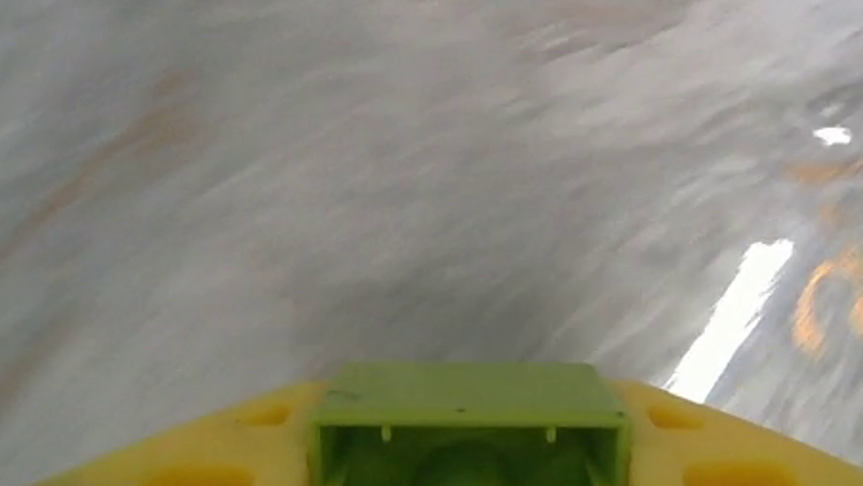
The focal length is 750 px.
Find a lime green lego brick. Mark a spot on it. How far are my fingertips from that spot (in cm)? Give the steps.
Where the fingertips would meet: pixel (465, 427), depth: about 9.3 cm
Lime green lego brick: pixel (469, 479), depth: about 6.6 cm
Ahead = object depth - fingertip depth = 6.6 - 9.3 = -2.7 cm
Right of the fingertips: about 0.0 cm
Down from the fingertips: about -0.5 cm
Straight-line distance = sqrt(ahead^2 + right^2 + down^2) = sqrt((-2.7)^2 + 0.0^2 + (-0.5)^2) = 2.7 cm
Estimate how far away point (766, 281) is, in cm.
12.2
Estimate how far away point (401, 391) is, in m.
0.07
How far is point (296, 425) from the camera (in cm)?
7.7
